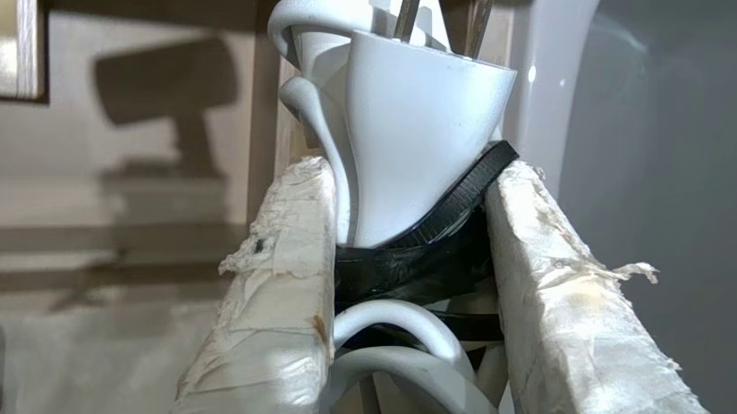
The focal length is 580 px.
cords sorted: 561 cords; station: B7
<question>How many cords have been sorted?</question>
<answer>561 cords</answer>
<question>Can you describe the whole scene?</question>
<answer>Two gripper fingers in ragged, whitish wrapping close around a white power plug, with a black strap and loops of white cord beneath it. A dark shadow falls across a tan surface on the left. A smooth grey area with a pale curved edge fills the right side.</answer>
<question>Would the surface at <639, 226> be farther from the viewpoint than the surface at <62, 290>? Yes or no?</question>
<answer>Yes</answer>
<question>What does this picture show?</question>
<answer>A white electrical plug with metal prongs and a bundled white cord is held between two gripper fingers covered in worn, pale wrapping.</answer>
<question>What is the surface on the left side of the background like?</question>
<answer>Tan or beige, with shadows across it</answer>
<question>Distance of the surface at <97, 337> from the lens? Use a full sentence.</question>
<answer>From the viewpoint of this photo, the surface at <97, 337> is 96 centimeters away.</answer>
